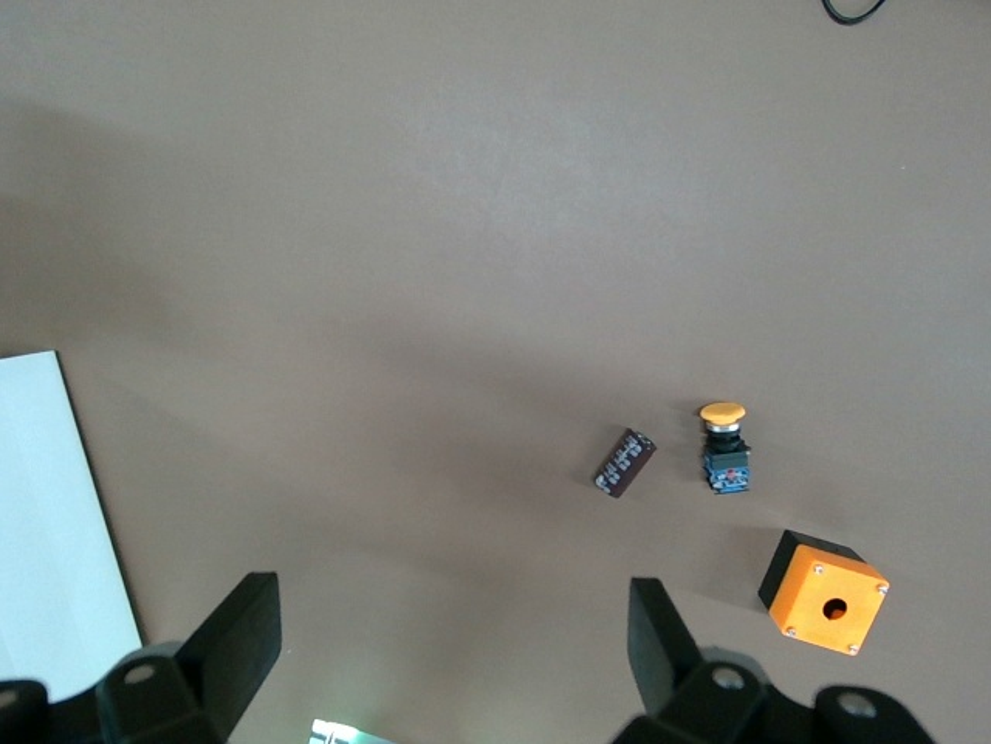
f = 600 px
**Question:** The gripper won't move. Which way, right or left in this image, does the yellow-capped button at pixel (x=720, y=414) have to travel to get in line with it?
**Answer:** left

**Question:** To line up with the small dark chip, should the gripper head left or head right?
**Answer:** right

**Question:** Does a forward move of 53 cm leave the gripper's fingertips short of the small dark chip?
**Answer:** nope

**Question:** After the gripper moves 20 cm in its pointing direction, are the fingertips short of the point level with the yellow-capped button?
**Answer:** yep

